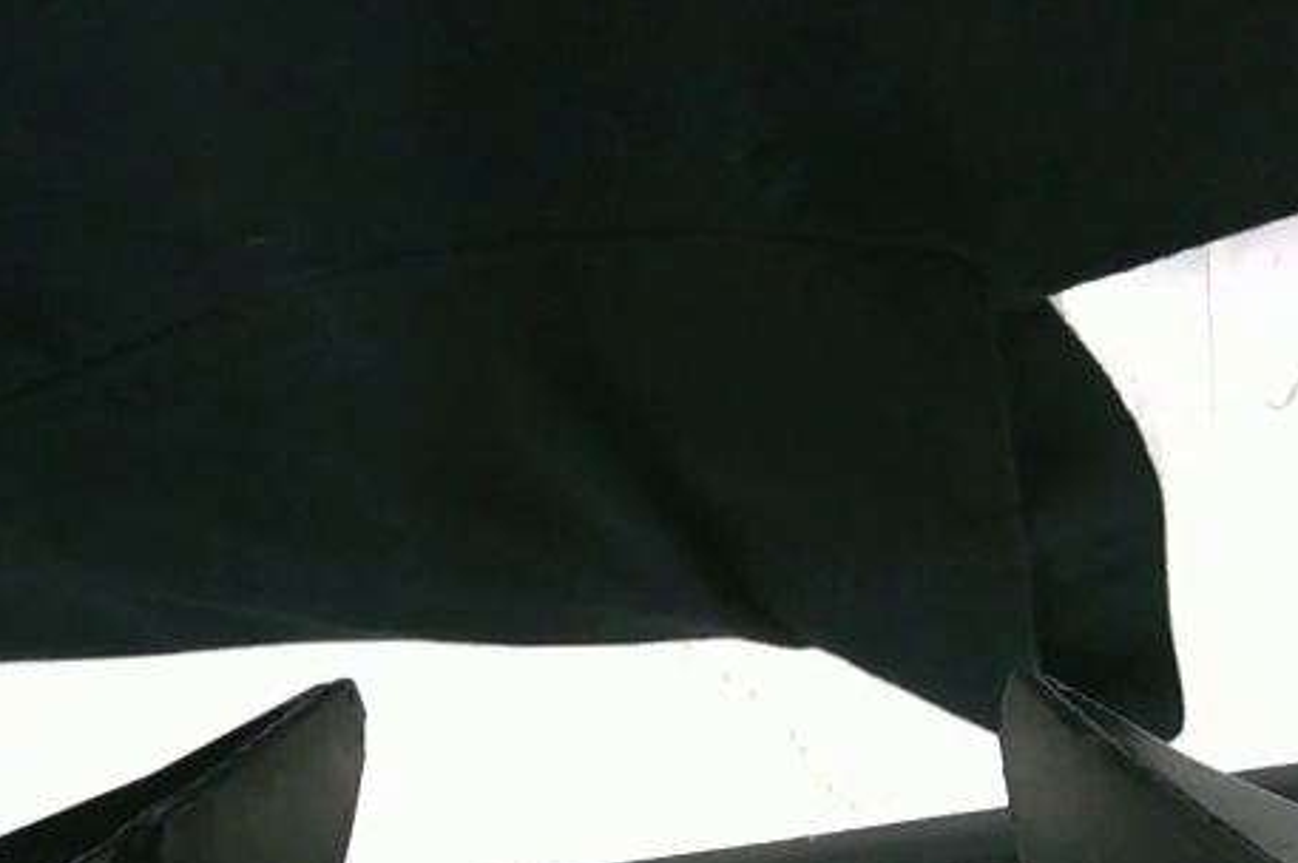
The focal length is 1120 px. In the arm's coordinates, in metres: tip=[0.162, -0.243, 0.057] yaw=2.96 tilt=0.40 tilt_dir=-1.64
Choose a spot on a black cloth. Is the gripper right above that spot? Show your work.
Black cloth: pixel (311, 259)
Where the gripper would land: (688, 586)
Error right in the picture ≈ -0.056 m
Error up in the picture ≈ 0.051 m
Picture right, in the arm's axes = (cos(yaw), sin(yaw)) = (cos(2.96), sin(2.96)) = (-0.984, 0.181)
Picture up, in the arm's axes = (-sin(yaw), cos(yaw)) = (-0.181, -0.984)
Move = error right × picture right + error up × picture up = -0.056 × (-0.984, 0.181) + 0.051 × (-0.181, -0.984) = (0.046, -0.060) m
New position = tip + move = (0.162, -0.243) + (0.046, -0.060) = (0.208, -0.303) m
Length of the move = √(0.046² + (-0.060)²) = 0.076 m
Lined up (within 0.02 m)? 0.076 ≥ 0.02, so no
